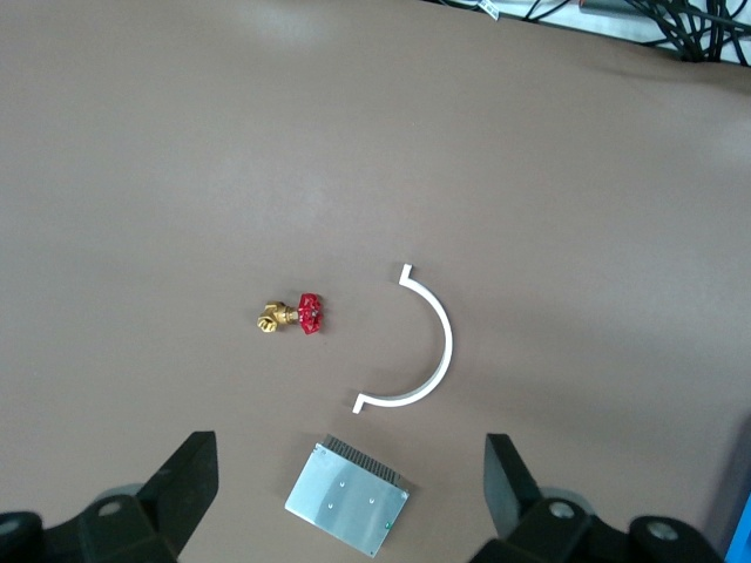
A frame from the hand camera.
Work out how far the grey box seen at (x=347, y=499) is from the red-handled brass valve seen at (x=296, y=316). Use mm. Just the number.

237

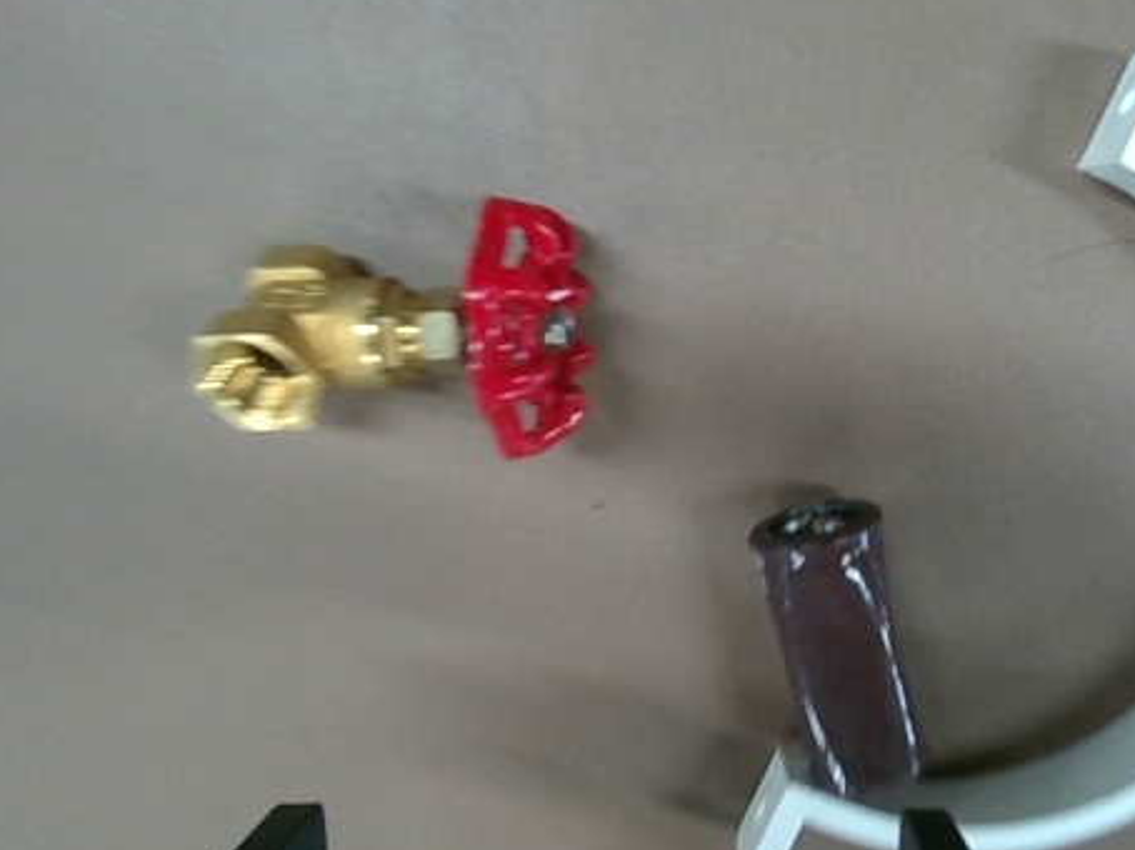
Work out how far the red handwheel seen at (x=526, y=333) is from the dark brown electrolytic capacitor seen at (x=838, y=648). Use mm. Just the number.

96

